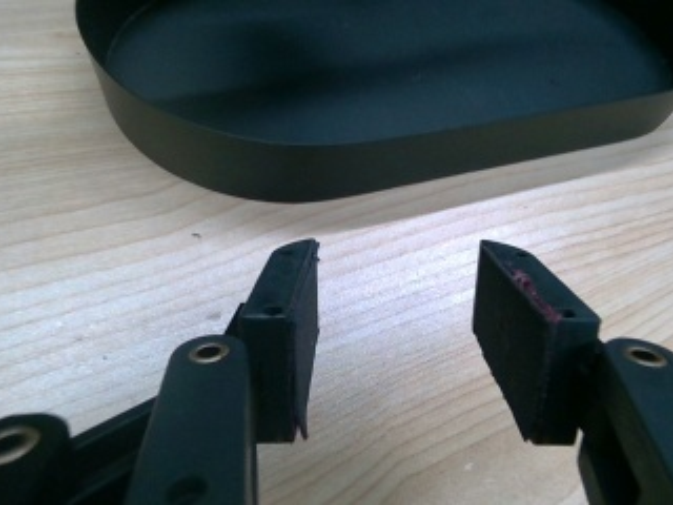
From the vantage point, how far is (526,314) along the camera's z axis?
7.7 cm

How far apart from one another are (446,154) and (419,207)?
0.022m

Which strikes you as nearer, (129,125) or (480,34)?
(129,125)

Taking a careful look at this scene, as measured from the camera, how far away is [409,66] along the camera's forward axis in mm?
218

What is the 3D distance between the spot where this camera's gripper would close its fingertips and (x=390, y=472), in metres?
0.053

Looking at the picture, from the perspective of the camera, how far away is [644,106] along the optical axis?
18.9 centimetres

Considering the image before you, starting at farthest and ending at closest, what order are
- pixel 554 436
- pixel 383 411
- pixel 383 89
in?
pixel 383 89 > pixel 383 411 > pixel 554 436

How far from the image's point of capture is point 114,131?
0.176 meters

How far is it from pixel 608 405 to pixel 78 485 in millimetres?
72

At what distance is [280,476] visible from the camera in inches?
4.72

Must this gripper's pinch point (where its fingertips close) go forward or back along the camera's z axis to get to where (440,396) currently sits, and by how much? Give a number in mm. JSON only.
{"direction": "forward", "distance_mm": 23}

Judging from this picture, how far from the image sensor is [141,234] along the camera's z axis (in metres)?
0.153

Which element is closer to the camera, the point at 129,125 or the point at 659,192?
the point at 129,125

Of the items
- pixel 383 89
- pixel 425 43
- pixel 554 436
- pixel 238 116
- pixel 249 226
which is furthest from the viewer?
pixel 425 43

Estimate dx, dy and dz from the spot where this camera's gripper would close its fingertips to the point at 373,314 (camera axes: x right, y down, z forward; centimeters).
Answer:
(-0.2, 1.3, 3.5)

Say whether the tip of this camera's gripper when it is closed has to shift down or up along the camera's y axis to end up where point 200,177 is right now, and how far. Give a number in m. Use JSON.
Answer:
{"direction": "up", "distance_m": 0.034}

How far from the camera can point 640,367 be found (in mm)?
63

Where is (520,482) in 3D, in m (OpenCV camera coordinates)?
(0.052, 0.065, 0.126)

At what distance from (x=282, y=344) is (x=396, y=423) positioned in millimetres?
72

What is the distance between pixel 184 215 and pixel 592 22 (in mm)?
263

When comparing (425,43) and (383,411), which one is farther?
(425,43)

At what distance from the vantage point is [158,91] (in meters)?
0.188

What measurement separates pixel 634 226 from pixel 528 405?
14.4 centimetres

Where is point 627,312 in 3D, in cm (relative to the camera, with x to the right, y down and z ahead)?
(10.6, 2.2, 16.1)

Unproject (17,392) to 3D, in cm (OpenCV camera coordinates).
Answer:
(-8.4, 3.7, 12.3)

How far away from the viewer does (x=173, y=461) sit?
0.165ft

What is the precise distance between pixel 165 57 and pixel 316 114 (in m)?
0.071
